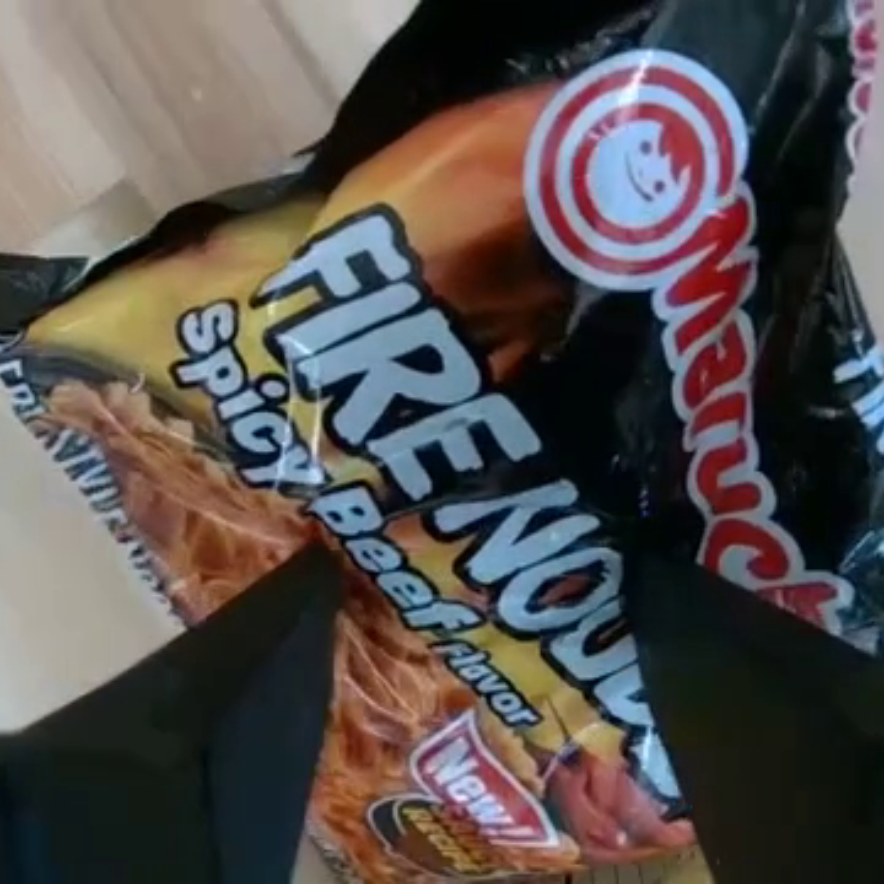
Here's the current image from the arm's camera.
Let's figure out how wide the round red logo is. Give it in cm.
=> 2.0 centimetres.
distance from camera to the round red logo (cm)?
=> 7.9 centimetres.
